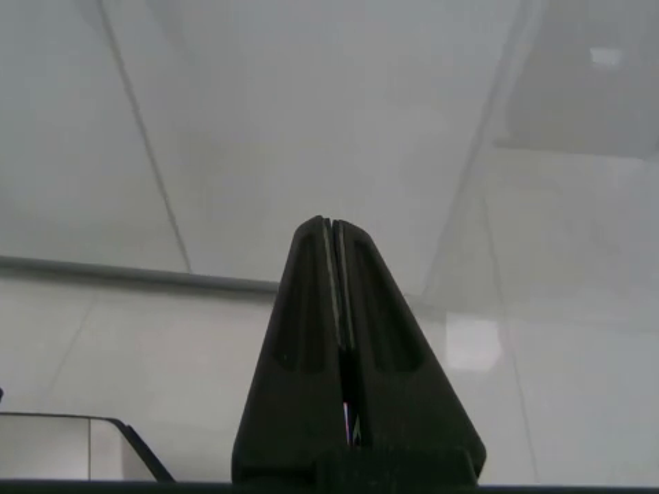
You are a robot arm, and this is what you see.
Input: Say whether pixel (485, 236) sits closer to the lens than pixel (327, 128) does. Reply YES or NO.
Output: NO
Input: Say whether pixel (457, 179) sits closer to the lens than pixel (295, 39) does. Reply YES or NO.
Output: NO
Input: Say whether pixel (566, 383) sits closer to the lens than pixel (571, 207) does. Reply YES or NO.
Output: YES
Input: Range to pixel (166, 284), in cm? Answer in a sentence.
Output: The distance from the camera to pixel (166, 284) comes out to 87.6 cm.
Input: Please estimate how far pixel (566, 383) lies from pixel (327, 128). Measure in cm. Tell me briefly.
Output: Pixel (566, 383) and pixel (327, 128) are 61.6 cm apart.
